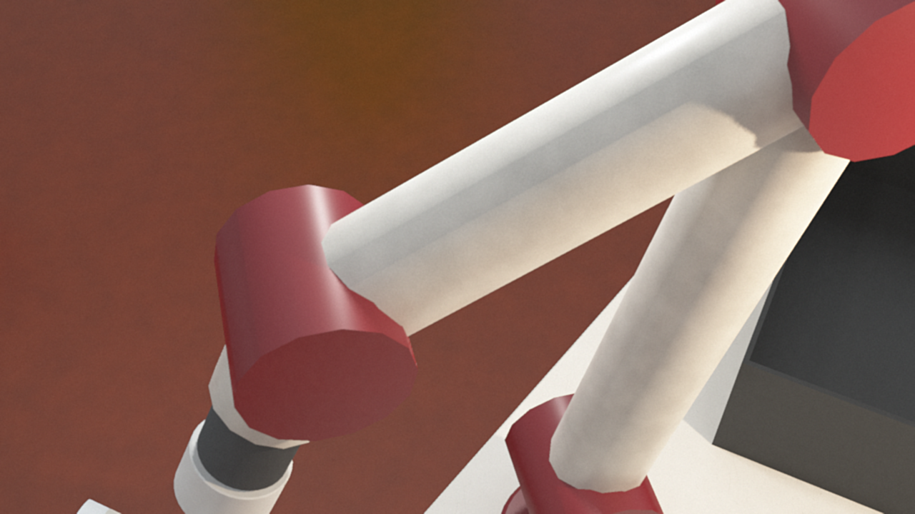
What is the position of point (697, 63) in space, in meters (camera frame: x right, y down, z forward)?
(0.104, -0.084, 0.442)

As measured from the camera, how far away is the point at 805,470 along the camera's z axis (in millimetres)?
843

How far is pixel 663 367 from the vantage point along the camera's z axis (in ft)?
1.92

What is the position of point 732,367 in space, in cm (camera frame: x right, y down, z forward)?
(25.2, 10.1, 93.2)

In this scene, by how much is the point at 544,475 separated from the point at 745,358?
20.3 cm

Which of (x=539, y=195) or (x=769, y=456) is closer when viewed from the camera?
(x=539, y=195)

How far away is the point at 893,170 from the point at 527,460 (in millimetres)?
597

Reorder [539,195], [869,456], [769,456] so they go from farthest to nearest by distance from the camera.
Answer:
[769,456]
[869,456]
[539,195]

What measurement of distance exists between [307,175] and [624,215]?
1658 millimetres

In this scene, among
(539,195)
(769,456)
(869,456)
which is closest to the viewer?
(539,195)

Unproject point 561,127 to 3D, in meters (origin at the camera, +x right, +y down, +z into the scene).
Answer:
(0.047, -0.058, 0.458)

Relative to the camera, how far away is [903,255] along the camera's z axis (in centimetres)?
102.2

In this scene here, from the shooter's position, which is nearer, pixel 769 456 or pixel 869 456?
pixel 869 456

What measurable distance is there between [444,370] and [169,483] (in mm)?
486

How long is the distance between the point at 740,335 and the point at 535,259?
0.54 m

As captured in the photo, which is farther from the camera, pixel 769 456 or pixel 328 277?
pixel 769 456

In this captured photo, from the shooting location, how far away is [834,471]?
0.83 m

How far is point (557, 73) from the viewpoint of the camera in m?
2.31

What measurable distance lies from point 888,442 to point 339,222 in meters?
0.50

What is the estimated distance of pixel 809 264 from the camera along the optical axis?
1013 mm

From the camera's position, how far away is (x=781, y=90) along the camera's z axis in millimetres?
437

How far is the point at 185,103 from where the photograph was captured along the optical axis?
2.23 metres

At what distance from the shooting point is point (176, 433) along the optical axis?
1668 millimetres
